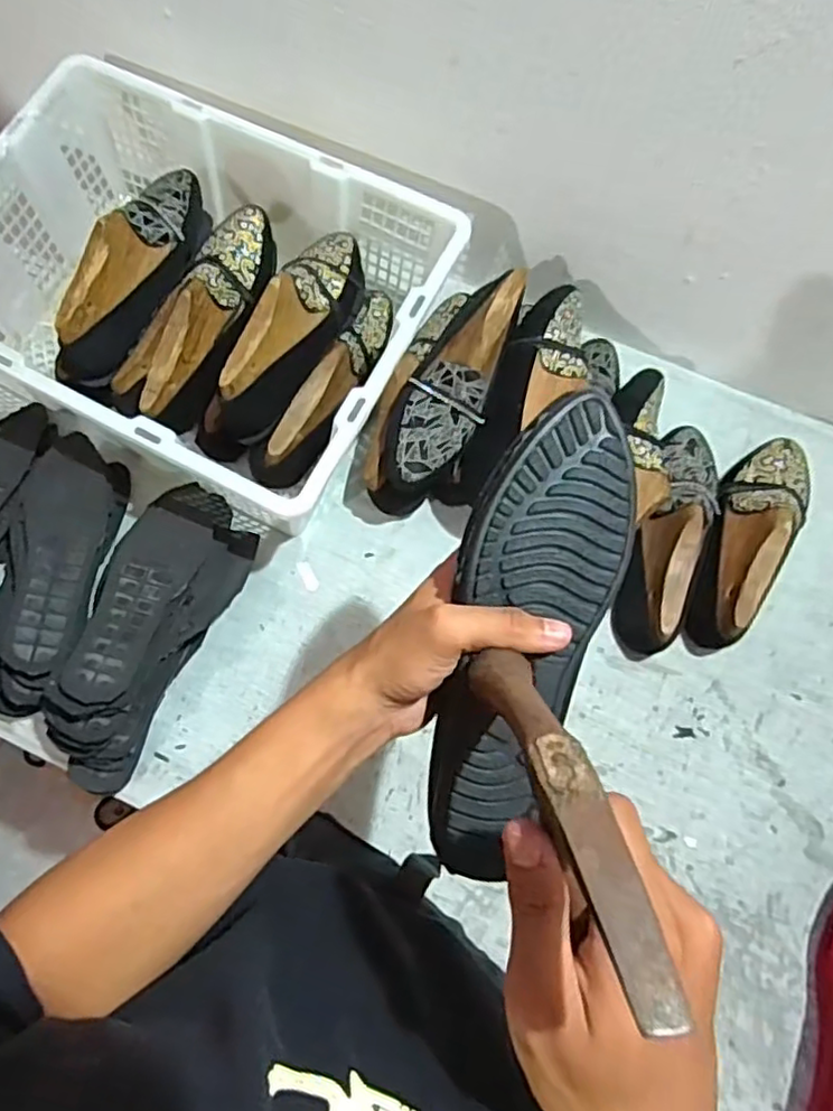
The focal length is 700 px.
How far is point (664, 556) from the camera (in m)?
0.66
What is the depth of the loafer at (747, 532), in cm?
69.3
